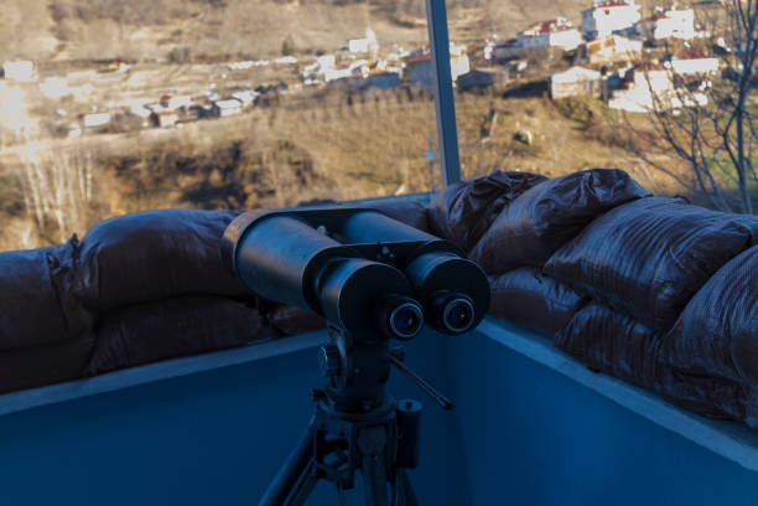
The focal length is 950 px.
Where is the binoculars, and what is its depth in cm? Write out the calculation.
Pixel: (358, 272)
Edge pixels: (224, 239), (487, 301)
Apparent span = √((487 - 224)² + (301 - 239)²) = 270 px
Real span ≈ 36.0 cm
Distance = focal length · real span / apparent span = 950 · 36.0 / 270 = 126.7 cm
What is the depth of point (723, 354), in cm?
137.6
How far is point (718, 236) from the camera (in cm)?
148.5
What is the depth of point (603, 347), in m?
1.701
